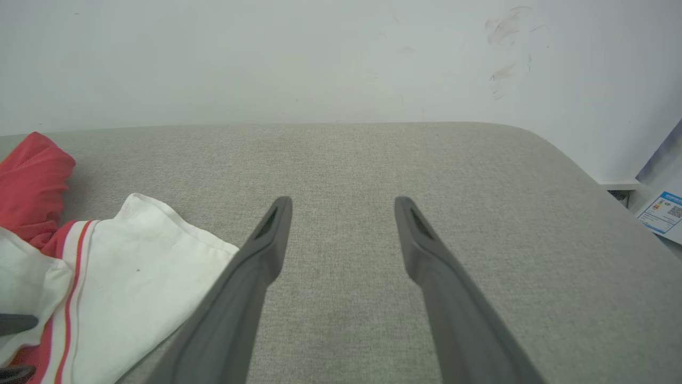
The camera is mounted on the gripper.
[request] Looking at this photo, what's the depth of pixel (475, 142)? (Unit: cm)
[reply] 35.4 cm
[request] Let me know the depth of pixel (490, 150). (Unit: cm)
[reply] 33.8 cm
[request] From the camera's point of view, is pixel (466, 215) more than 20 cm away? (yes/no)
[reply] Yes
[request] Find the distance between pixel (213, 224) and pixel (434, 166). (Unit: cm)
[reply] 24.2 cm
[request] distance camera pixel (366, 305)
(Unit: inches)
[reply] 7.0 in
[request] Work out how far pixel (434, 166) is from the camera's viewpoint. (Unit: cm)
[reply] 30.3 cm
